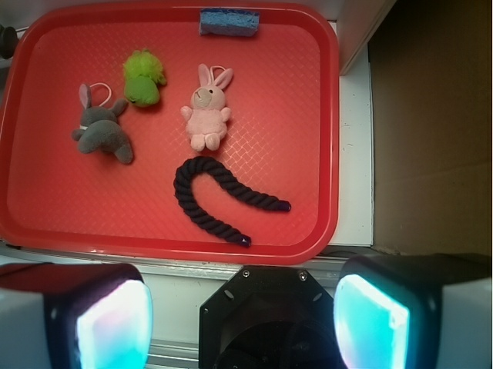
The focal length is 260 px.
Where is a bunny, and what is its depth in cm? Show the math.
Position in the image: (207, 117)
Opposite edges: (191, 106), (230, 113)
Size in the image = sqrt((230 - 191)^2 + (113 - 106)^2) = 40 px
True size: about 4.2 cm
Depth = focal length * true size / size in the image = 260 * 4.2 / 40 = 27.3 cm
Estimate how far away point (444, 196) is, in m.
0.180
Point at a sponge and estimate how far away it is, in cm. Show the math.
Position in the image: (229, 21)
Opposite edges: (199, 21), (258, 24)
Size in the image = sqrt((258 - 199)^2 + (24 - 21)^2) = 59 px
True size: about 6.8 cm
Depth = focal length * true size / size in the image = 260 * 6.8 / 59 = 30.0 cm
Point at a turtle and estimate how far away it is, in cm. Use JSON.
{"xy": [143, 78], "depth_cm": 26.9}
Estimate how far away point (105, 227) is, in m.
0.288
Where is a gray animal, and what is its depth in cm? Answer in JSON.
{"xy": [101, 128], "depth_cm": 25.4}
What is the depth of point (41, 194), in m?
0.295
